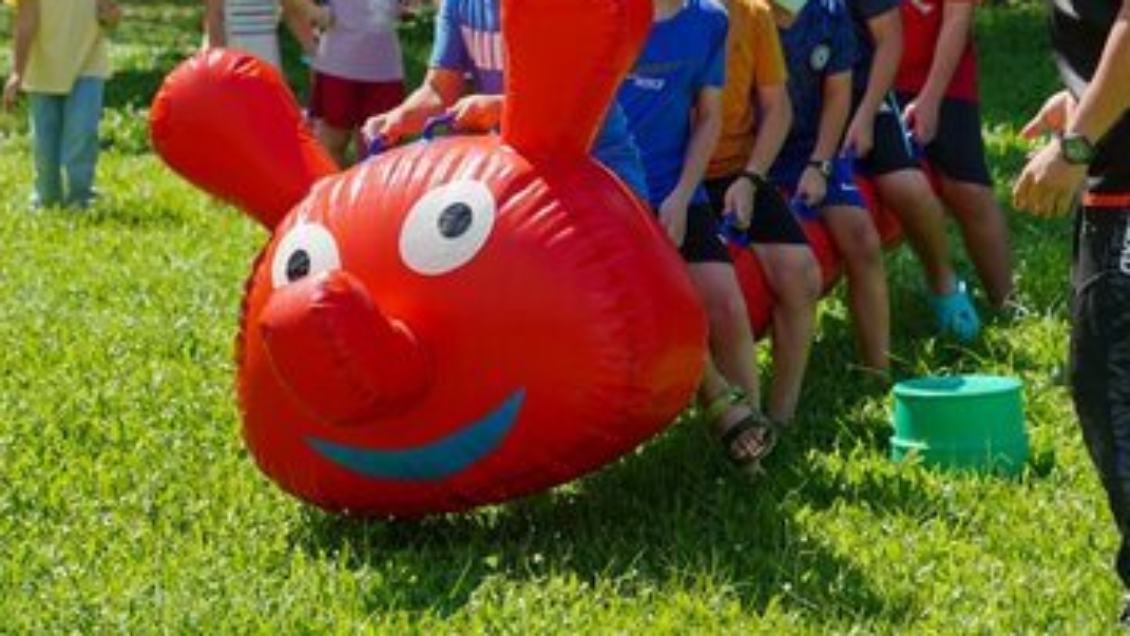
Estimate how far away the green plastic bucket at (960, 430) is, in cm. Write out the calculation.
Edge pixels: (890, 424), (1027, 424)
True span ~ 33.0 cm
Span in the image = 1027 - 890 = 137 px
Focal length ~ 2770 px
Distance from the camera = focal length * true span / span in the image = 2770 * 33.0 / 137 = 667.2 cm
